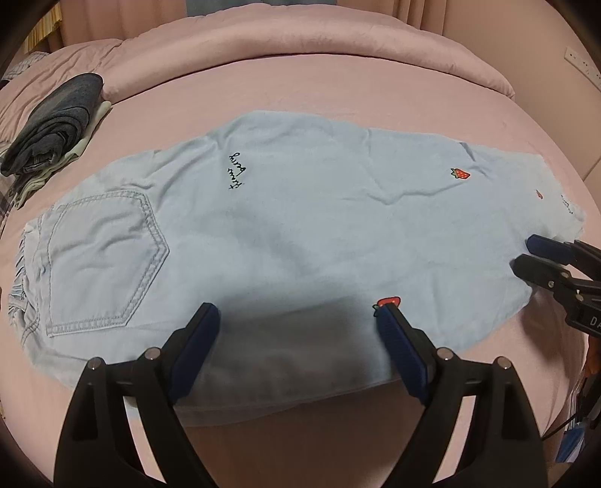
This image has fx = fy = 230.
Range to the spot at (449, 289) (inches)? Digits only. 4.6
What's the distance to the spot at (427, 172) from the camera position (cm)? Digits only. 16.1
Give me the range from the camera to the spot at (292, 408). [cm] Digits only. 8.8
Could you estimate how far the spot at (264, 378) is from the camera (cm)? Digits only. 9.1
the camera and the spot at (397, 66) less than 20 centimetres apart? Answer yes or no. no
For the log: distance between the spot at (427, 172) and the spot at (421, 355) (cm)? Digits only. 14.8
